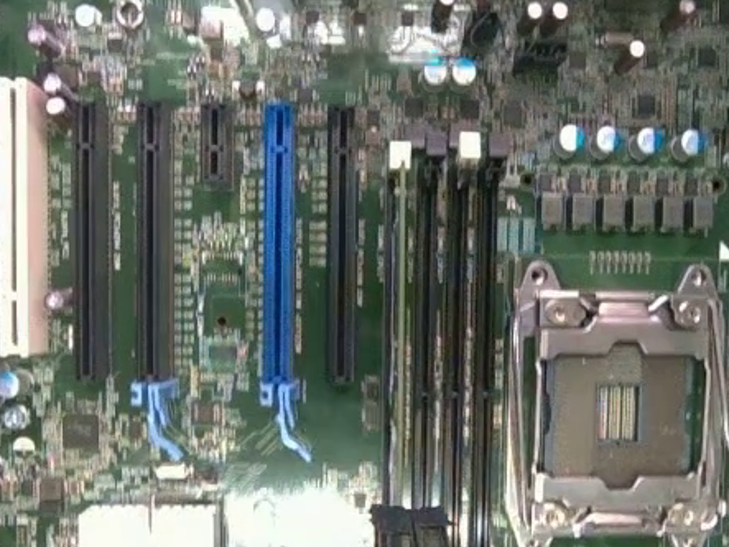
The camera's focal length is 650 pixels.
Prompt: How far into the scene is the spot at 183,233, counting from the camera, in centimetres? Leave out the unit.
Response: 22.2

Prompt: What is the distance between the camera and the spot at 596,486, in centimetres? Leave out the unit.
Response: 21.4

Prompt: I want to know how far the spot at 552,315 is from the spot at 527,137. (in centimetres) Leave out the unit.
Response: 6.1

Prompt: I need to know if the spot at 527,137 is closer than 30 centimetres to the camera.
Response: Yes

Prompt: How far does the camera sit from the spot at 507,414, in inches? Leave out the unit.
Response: 8.6

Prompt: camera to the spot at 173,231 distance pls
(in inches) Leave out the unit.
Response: 8.7

